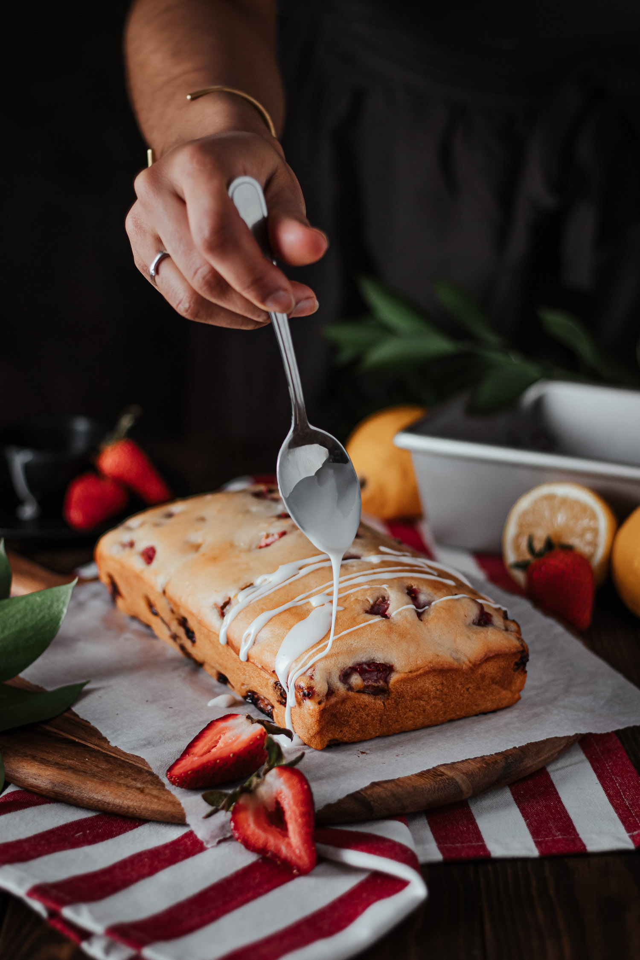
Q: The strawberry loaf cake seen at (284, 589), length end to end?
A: About 214 millimetres.
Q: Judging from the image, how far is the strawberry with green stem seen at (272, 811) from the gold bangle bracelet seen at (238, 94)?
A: About 326 millimetres.
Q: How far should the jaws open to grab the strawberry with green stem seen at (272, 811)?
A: About 35 millimetres.
